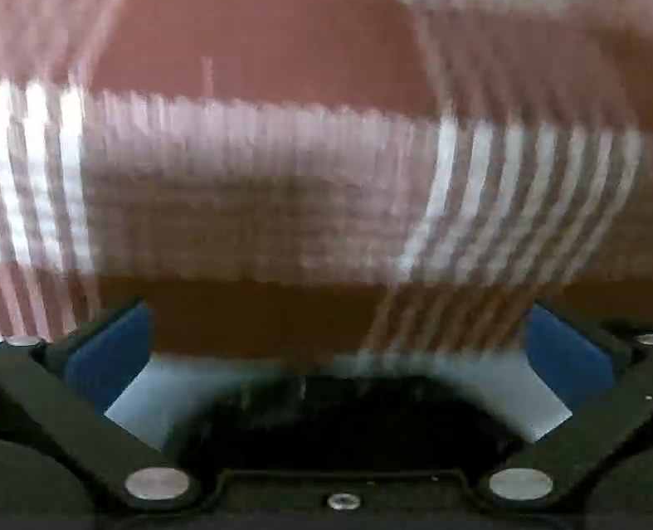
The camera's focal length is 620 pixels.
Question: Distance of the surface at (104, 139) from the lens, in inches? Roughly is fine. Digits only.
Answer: 8

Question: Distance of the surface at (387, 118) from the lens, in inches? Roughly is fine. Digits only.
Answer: 8

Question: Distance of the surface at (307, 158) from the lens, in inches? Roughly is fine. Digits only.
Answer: 8

